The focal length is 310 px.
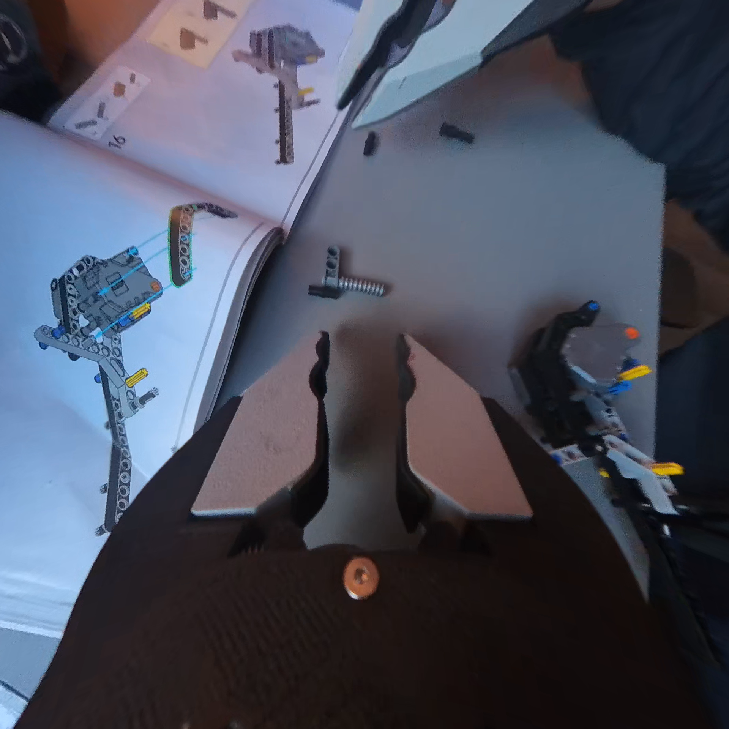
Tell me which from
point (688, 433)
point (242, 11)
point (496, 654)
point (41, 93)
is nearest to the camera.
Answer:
point (496, 654)

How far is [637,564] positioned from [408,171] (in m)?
0.268

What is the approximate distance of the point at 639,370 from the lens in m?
0.151

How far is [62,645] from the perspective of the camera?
4.6 centimetres

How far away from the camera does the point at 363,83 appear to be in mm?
155

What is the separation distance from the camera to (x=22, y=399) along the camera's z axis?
0.126 metres

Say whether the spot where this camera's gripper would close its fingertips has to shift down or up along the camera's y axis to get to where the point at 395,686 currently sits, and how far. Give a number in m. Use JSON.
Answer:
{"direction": "down", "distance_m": 0.057}

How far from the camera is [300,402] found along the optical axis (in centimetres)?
9.2

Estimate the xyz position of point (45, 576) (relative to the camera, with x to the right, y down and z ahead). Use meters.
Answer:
(-0.121, 0.080, 0.116)

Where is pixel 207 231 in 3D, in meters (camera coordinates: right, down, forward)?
(-0.065, -0.055, 0.127)

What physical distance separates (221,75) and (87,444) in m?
0.217

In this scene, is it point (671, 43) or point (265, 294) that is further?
point (671, 43)

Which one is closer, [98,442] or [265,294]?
[98,442]

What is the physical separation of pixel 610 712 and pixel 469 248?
200 millimetres

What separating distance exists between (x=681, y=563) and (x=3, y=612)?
33.2cm

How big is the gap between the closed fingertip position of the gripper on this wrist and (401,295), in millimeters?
42

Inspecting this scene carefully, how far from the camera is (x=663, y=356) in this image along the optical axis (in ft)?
0.880

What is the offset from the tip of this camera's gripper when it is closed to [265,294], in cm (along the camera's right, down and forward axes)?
(-5.2, -2.2, 0.9)

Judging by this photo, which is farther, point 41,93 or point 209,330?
point 41,93

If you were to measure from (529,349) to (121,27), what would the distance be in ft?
0.985

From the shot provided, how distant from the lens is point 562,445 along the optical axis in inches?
5.94

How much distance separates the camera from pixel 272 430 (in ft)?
0.270

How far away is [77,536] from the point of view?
120mm

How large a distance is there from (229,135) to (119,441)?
0.563ft

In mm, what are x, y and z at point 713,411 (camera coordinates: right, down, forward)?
(252, 34, 221)

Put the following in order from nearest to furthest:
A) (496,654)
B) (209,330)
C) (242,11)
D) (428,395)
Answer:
(496,654) → (428,395) → (209,330) → (242,11)

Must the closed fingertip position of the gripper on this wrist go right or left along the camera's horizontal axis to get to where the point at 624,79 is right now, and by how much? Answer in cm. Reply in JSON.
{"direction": "right", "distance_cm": 19.8}
